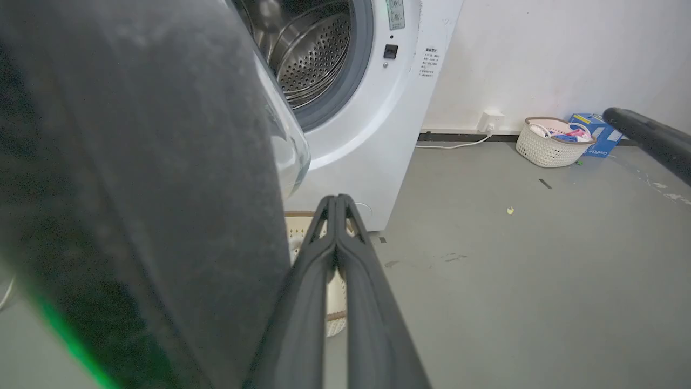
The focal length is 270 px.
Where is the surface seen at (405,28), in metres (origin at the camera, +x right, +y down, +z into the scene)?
(0.104, -0.261, 0.419)

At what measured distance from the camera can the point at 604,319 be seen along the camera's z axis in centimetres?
62.4

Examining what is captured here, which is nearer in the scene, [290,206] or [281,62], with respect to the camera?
[290,206]

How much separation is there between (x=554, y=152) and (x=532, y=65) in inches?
15.01

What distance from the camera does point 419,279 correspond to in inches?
26.18

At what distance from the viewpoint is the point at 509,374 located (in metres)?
0.514

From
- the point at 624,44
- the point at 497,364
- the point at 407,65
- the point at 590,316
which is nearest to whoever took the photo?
the point at 407,65

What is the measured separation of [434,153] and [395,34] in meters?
0.803

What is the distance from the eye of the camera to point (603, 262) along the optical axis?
769mm

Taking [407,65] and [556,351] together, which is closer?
[407,65]

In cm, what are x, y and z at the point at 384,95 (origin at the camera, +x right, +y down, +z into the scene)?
(8.0, -17.5, 49.1)

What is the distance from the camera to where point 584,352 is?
0.560m

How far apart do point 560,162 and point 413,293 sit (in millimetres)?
1032

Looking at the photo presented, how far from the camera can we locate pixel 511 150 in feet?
4.109

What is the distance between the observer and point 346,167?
55.9 centimetres

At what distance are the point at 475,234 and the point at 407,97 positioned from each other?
537mm

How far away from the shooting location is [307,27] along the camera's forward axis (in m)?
0.689

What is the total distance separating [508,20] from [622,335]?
1.038m

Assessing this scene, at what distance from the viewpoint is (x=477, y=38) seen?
95.6 cm

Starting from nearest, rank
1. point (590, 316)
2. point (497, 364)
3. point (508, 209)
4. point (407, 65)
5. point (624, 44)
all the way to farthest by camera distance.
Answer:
point (407, 65) < point (497, 364) < point (590, 316) < point (508, 209) < point (624, 44)

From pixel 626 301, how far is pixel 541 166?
66.0 centimetres

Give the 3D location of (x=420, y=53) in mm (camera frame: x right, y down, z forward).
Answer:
(131, -226, 433)
